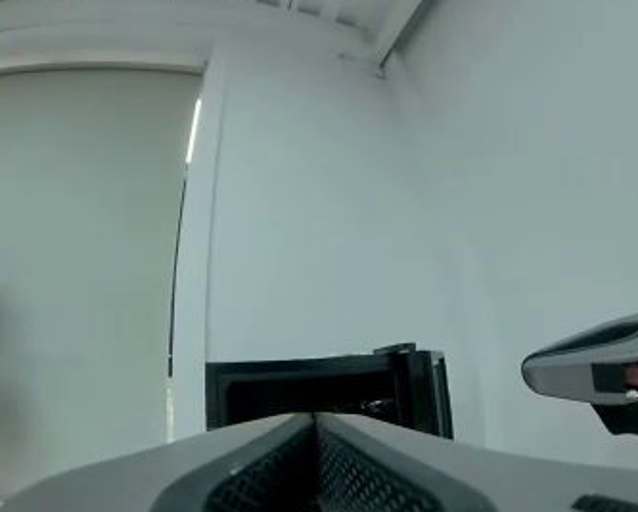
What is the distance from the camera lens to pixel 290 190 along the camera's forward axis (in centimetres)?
116.0

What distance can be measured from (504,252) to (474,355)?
42.6 centimetres

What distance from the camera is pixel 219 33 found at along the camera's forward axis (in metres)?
1.449

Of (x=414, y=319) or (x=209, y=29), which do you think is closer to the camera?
(x=414, y=319)

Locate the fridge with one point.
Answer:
[326,384]

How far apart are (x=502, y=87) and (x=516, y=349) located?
1.100 meters

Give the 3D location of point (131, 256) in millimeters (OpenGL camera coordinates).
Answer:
(-744, 8, -1029)

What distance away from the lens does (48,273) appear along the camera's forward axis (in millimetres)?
894

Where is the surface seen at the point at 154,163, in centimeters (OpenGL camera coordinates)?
(-75.3, 43.3, -120.1)

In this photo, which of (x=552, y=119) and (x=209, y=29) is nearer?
(x=552, y=119)

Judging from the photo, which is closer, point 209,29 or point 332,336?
point 332,336

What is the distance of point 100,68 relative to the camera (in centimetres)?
130.5

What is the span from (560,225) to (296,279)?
0.951 meters

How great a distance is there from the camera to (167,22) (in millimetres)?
1380

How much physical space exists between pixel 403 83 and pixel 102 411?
2.240m

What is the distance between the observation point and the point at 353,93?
1579 millimetres

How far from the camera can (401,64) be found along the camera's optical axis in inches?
66.94

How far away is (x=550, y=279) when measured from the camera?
84.0 centimetres
